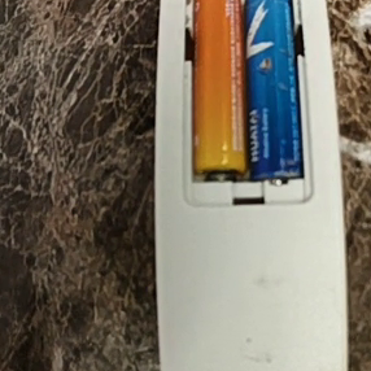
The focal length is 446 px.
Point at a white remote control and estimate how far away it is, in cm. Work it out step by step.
Location: (253, 318)
Edge pixels: (155, 218), (343, 211)
Size in pixels = √((343 - 155)² + (218 - 211)²) = 188 px
Physical size ≈ 3.5 cm
Depth = focal length × physical size / size in pixels = 446 × 3.5 / 188 = 8.3 cm
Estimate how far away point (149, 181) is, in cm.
10.6
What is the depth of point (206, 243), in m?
0.081
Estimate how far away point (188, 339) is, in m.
0.078
